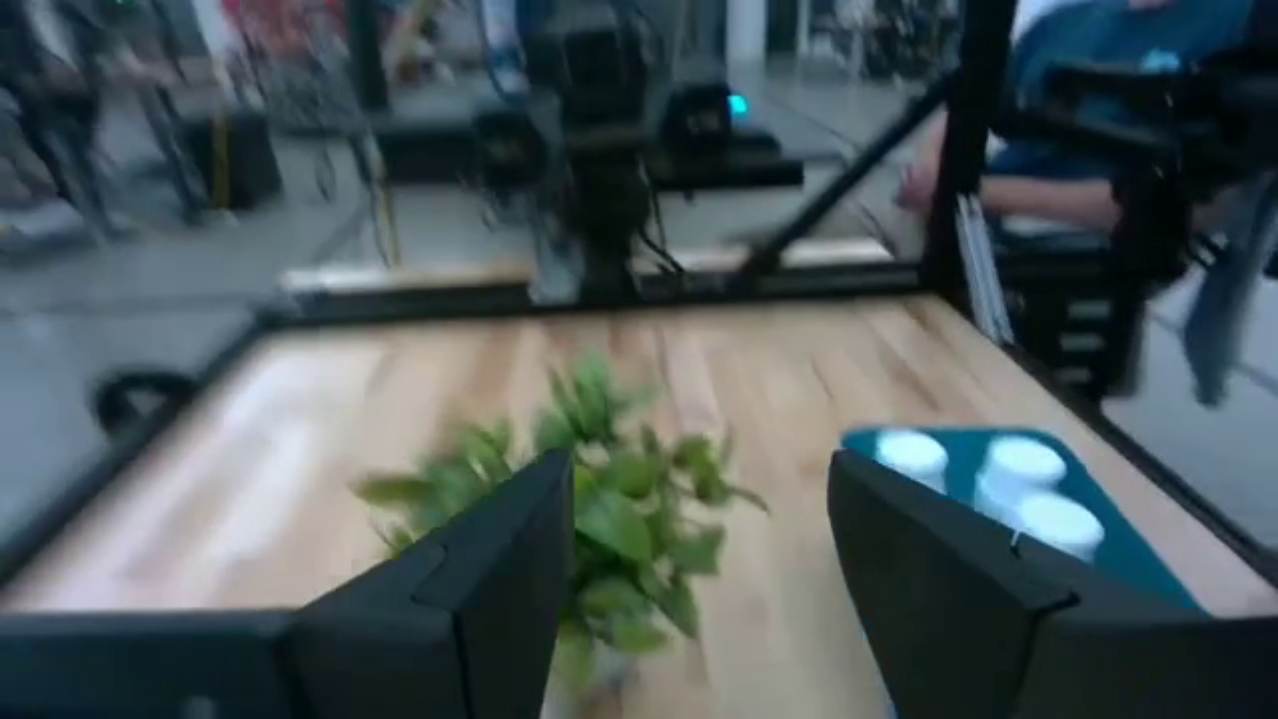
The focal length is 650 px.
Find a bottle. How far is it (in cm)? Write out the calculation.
Position in the image: (911, 456)
Edges: (878, 437), (944, 469)
Apparent size = √((944 - 878)² + (469 - 437)²) = 73 px
Physical size ≈ 3.8 cm
Distance = focal length × physical size / apparent size = 650 × 3.8 / 73 = 33.8 cm
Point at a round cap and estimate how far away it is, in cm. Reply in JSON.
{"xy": [1059, 520], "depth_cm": 30.0}
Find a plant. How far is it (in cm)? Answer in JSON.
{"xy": [645, 548], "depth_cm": 22.6}
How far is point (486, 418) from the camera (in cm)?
51.0
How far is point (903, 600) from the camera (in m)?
0.081
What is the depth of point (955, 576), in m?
0.070
